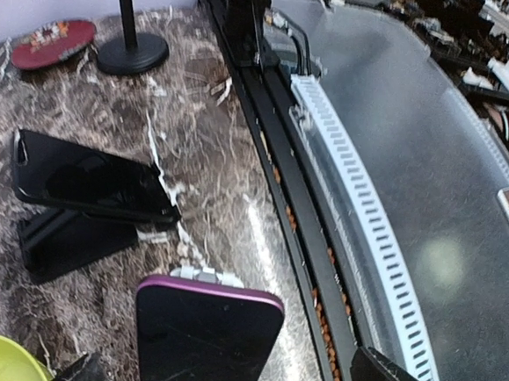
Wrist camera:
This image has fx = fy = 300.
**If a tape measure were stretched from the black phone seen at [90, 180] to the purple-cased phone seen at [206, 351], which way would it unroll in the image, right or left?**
right

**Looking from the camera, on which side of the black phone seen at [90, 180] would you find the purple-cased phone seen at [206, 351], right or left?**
right

